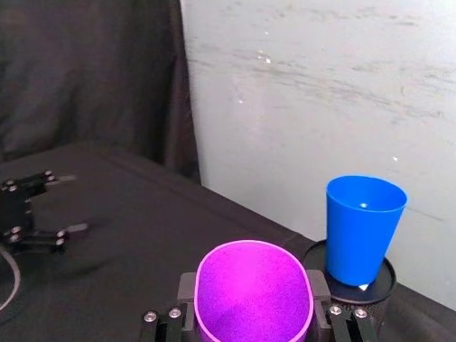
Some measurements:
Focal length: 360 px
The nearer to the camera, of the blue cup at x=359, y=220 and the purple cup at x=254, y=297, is the purple cup.
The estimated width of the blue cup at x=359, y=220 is 0.051 meters.
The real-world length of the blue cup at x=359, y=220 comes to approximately 0.092 meters.
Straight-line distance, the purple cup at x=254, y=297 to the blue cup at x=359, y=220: 0.133 meters.
